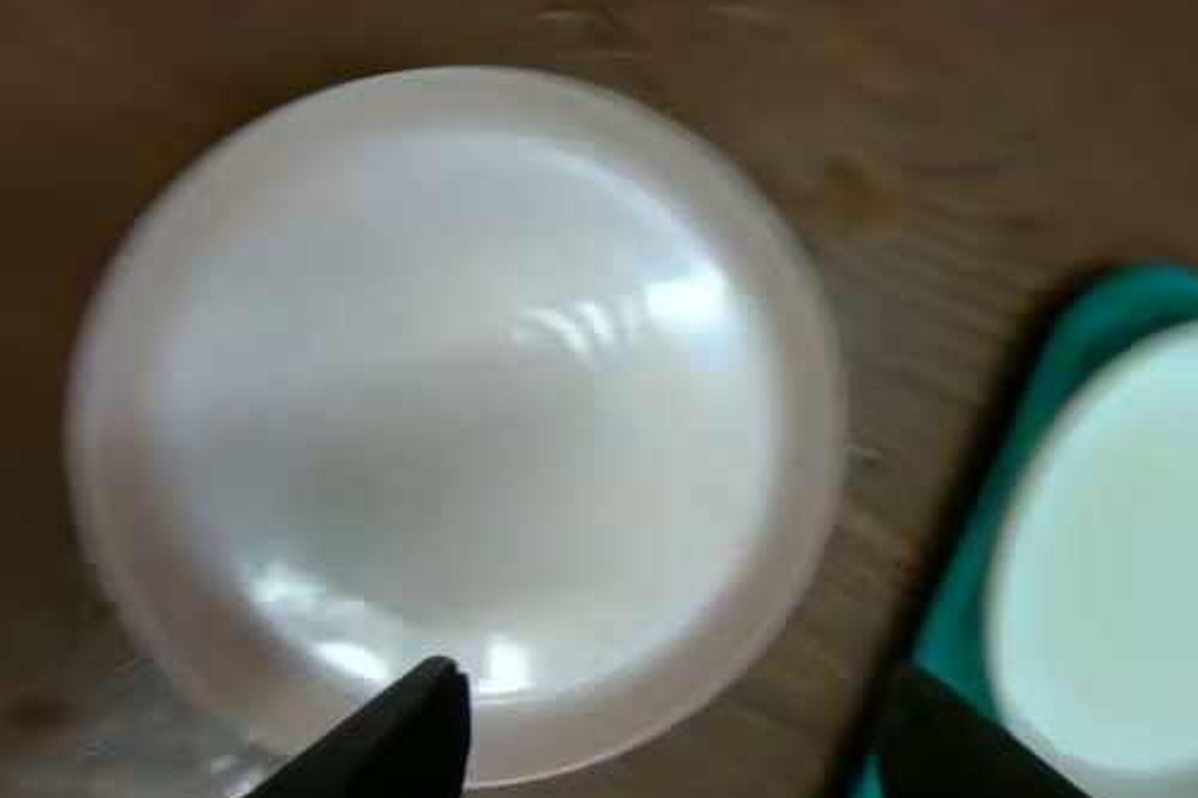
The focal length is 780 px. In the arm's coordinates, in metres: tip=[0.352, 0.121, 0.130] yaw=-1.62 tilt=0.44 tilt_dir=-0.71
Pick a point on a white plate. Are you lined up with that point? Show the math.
White plate: at (456, 430)
Spot straight below the gripper: (536, 486)
Error right in the picture ≈ -0.023 m
Error up in the picture ≈ 0.018 m
Picture right, in the arm's axes = (cos(yaw), sin(yaw)) = (cos(-1.62), sin(-1.62)) = (-0.049, -0.999)
Picture up, in the arm's axes = (-sin(yaw), cos(yaw)) = (0.999, -0.049)
Move = error right * picture right + error up * picture up = -0.023 * (-0.049, -0.999) + 0.018 * (0.999, -0.049) = (0.019, 0.022) m
Goal = tip + move = (0.352, 0.121) + (0.019, 0.022) = (0.371, 0.143) m
Length of the move = sqrt(0.019^2 + 0.022^2) = 0.029 m
Lined up (within 0.02 m)? 0.029 >= 0.02, so no
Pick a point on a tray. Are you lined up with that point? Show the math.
Tray: at (1146, 298)
Spot straight below the gripper: (536, 486)
Error right in the picture ≈ 0.205 m
Error up in the picture ≈ 0.060 m
Picture right, in the arm's axes = (cos(yaw), sin(yaw)) = (cos(-1.62), sin(-1.62)) = (-0.049, -0.999)
Picture up, in the arm's axes = (-sin(yaw), cos(yaw)) = (0.999, -0.049)
Move = error right * picture right + error up * picture up = 0.205 * (-0.049, -0.999) + 0.060 * (0.999, -0.049) = (0.050, -0.208) m
Goal = tip + move = (0.352, 0.121) + (0.050, -0.208) = (0.402, -0.087) m
Length of the move = sqrt(0.050^2 + (-0.208)^2) = 0.214 m
Lined up (within 0.02 m)? 0.214 >= 0.02, so no
